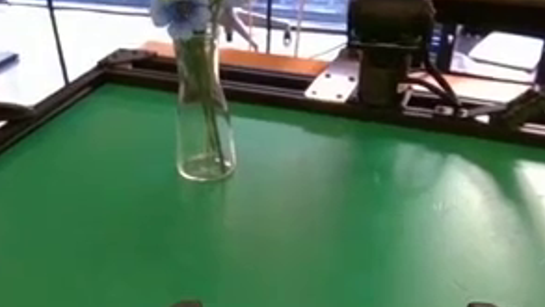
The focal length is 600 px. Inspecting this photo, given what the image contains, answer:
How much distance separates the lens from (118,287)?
0.460 metres

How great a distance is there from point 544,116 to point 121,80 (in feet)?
1.706

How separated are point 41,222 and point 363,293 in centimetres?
29.4

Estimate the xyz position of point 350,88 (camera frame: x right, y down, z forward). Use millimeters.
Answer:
(94, -77, 745)

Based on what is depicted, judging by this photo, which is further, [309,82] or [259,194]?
[309,82]

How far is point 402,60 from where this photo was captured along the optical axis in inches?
26.75

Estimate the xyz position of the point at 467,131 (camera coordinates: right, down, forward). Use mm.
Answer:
(215, -23, 675)

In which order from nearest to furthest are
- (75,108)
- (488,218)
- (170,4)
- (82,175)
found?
(170,4)
(488,218)
(82,175)
(75,108)

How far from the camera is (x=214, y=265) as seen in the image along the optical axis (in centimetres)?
48.4

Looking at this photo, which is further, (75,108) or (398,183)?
(75,108)

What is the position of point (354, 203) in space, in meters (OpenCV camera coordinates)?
(0.076, 0.047, 0.560)

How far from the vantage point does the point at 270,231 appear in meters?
0.525

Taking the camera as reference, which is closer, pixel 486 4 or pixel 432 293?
pixel 432 293

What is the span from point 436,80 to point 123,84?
15.63 inches

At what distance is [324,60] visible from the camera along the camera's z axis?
864 millimetres

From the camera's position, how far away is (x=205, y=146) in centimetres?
58.5

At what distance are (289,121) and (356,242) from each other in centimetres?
23.4

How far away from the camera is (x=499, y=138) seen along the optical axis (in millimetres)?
668

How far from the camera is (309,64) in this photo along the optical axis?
850mm

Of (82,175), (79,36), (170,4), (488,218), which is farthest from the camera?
(79,36)

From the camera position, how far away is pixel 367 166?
622 mm

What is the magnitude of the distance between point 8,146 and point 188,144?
0.727ft

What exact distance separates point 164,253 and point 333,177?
193 mm
